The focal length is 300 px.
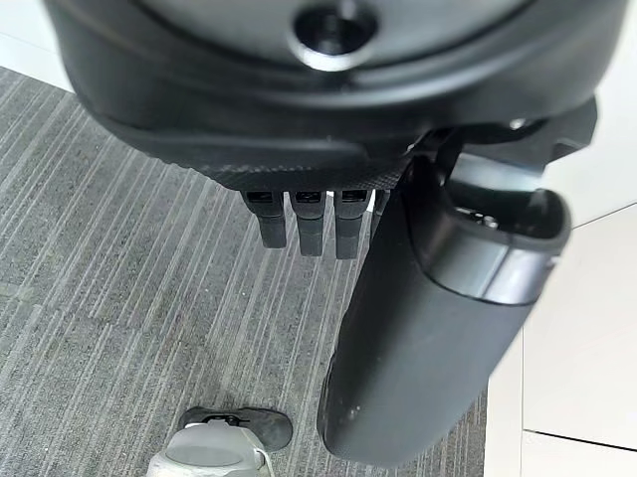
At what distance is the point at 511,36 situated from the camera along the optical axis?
0.042 m

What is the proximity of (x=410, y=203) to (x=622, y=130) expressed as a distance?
532mm

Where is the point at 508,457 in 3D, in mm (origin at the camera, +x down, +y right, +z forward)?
(394, 332, 567)

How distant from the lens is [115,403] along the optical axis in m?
0.451

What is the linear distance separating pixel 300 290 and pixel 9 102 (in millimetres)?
605

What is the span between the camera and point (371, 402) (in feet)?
0.261

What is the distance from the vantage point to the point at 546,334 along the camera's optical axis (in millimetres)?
580

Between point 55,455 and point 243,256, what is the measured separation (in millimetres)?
385

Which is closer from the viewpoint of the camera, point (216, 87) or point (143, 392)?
point (216, 87)

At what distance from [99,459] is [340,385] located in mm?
544

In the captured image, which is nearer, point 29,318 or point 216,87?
point 216,87

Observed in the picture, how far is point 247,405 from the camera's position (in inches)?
20.10

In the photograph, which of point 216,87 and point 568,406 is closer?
point 216,87

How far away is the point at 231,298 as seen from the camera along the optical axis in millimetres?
544

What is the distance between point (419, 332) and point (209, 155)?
5.8cm

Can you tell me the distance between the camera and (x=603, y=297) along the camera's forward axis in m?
0.512

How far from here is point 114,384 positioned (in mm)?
458

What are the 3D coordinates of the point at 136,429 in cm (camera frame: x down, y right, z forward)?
(27.0, -29.3, 45.0)

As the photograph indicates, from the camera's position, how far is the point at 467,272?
0.057 metres

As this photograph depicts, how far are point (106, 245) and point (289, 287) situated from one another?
12.27 inches

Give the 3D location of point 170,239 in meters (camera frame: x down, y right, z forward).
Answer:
(-0.017, -0.287, 0.536)
